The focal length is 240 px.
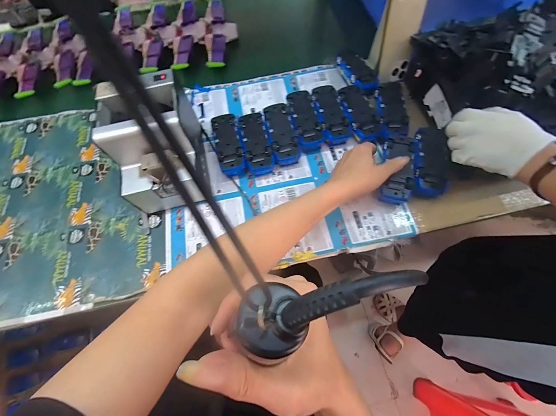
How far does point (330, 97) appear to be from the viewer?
48.9 cm

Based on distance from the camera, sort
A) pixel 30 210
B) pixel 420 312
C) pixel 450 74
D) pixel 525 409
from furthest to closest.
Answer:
pixel 525 409 → pixel 420 312 → pixel 30 210 → pixel 450 74

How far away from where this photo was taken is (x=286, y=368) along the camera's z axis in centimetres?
14.9

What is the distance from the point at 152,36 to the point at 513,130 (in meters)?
0.796

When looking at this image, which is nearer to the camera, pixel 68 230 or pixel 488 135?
pixel 488 135

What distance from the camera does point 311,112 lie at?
47.3 cm

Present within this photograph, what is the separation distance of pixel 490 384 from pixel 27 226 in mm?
1442

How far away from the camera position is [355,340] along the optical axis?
1.007 metres

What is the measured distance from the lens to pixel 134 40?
24.96 inches

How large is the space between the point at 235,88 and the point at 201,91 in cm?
8.0

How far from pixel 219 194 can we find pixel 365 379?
0.960 metres

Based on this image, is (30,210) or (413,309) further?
(413,309)

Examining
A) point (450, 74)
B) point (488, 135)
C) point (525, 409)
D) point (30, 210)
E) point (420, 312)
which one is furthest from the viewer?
point (525, 409)

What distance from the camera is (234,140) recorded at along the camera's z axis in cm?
45.9

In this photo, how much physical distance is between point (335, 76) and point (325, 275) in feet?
2.708

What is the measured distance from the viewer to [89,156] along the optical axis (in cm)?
51.1

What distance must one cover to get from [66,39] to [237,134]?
0.587m

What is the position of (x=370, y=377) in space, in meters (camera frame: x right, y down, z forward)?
(0.366, 0.669, 0.940)

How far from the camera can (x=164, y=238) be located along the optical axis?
43.3cm

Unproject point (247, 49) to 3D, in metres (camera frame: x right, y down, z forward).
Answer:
(-0.108, -0.570, 0.857)

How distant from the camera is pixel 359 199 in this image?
438mm

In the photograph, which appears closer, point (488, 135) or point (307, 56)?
point (488, 135)

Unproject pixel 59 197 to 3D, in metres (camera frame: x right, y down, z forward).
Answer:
(-0.436, -0.021, 0.477)
